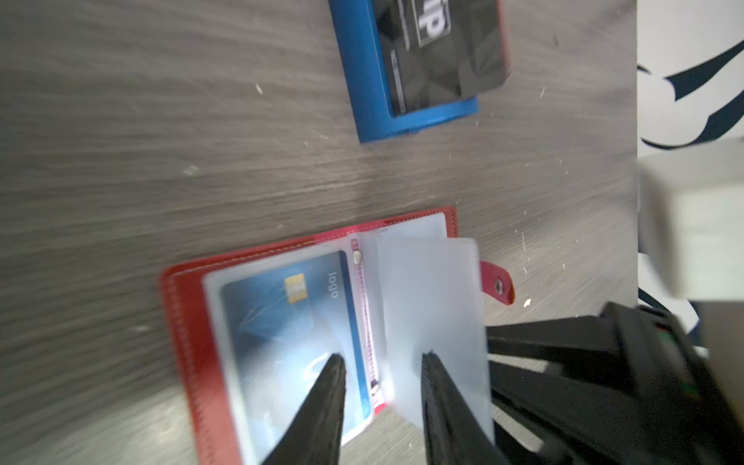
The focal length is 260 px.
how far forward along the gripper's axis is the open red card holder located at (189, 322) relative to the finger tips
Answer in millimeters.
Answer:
14
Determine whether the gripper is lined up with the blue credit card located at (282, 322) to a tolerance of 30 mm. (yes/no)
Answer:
No
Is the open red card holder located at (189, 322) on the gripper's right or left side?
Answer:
left
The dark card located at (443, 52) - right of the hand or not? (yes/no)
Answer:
Yes
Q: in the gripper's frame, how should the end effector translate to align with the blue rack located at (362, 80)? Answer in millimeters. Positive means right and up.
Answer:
(-6, 89)
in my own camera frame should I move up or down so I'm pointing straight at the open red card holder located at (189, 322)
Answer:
up
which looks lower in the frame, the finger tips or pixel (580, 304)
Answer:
The finger tips
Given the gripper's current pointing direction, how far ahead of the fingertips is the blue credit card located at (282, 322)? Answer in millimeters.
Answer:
27
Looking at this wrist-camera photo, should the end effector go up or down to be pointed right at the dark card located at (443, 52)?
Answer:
up
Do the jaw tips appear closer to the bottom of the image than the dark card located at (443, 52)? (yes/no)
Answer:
Yes
